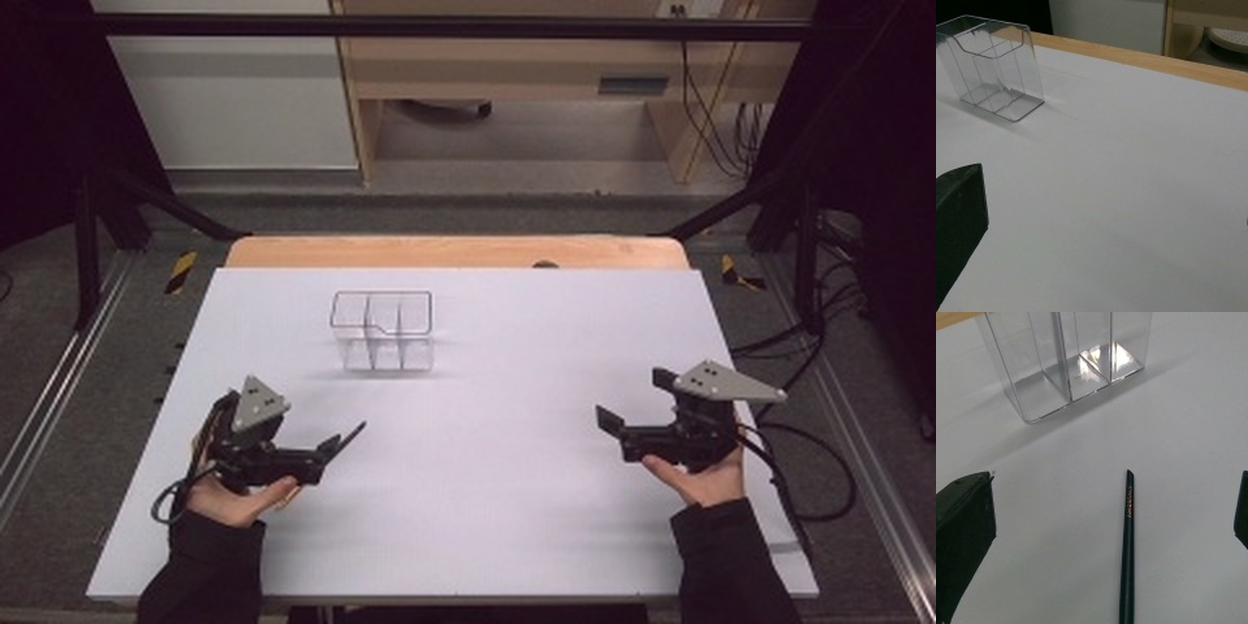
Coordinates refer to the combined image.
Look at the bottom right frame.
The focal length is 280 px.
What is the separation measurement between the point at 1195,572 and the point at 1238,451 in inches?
3.92

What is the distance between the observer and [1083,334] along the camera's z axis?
0.665ft

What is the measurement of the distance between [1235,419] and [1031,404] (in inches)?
6.50

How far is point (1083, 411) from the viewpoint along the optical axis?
245mm

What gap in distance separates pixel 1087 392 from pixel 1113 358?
1.40 inches

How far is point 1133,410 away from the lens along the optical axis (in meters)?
0.242

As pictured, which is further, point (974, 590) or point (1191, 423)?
point (1191, 423)

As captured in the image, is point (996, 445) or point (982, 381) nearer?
point (996, 445)

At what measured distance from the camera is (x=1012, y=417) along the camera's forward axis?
0.245 m

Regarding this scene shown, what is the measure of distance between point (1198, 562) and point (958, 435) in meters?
0.207

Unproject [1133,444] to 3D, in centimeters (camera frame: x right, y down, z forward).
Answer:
(3.2, -1.9, 22.2)

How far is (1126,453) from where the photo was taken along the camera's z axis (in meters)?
0.218

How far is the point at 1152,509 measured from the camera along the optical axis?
19.1 cm

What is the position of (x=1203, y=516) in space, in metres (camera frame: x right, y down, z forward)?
(0.073, 0.032, 0.186)

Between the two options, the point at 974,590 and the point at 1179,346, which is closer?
the point at 974,590

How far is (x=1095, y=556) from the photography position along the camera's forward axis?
17.6cm

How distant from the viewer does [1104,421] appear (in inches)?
9.31

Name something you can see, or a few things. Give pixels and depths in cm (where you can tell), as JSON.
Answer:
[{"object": "dark pencil", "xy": [1129, 532], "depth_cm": 18.1}, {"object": "clear plastic organizer", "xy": [1070, 356]}]
